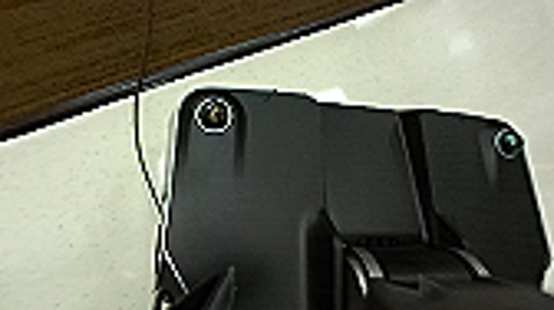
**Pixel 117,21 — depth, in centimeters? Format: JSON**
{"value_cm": 70.8}

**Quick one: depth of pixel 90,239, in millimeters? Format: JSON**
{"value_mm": 633}

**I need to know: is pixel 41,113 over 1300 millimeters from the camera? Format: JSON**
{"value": false}

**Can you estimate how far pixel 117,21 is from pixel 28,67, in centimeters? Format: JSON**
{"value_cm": 21.4}

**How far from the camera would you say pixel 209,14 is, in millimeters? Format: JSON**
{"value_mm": 769}

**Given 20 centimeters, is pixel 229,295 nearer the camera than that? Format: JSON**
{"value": true}

